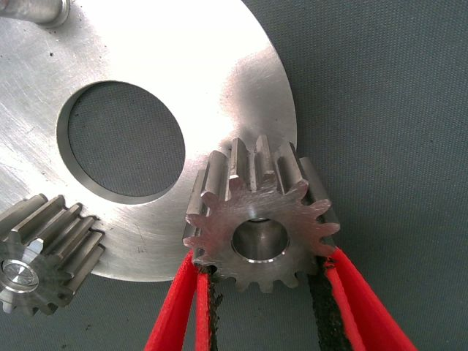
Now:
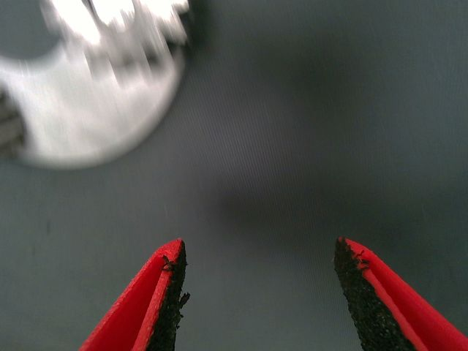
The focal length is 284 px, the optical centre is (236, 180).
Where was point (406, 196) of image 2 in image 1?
[431, 314]
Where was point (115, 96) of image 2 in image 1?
hidden
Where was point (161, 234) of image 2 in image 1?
hidden
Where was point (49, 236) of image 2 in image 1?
[87, 330]
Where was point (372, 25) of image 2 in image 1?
[426, 193]
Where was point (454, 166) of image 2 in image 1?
out of view
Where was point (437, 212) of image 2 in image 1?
[455, 329]
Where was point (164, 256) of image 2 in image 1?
on the gripper
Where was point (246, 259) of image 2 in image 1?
out of view
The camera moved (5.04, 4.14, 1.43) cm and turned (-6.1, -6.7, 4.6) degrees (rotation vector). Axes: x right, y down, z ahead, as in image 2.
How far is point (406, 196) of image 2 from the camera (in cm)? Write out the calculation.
Same point in image 1: (431, 314)
Lens distortion: small
Without the rotation = (431, 314) rotated by (6.1, 6.7, -4.6) degrees = (484, 271)
Disparity in x = 484 − 406 = 78 px
Pixels from centre = 484 − 236 = 248 px
Depth = (focal length × move right − pixels from centre × move ahead) / disparity = (284 × 5.04 − 248 × 1.43) / 78 = (1431.36 − 354.64) / 78 = 1076.72 / 78 = 13.8 cm
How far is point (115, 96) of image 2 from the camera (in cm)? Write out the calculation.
Same point in image 1: hidden, so can't triangulate
Depth ≈ 11.3 cm
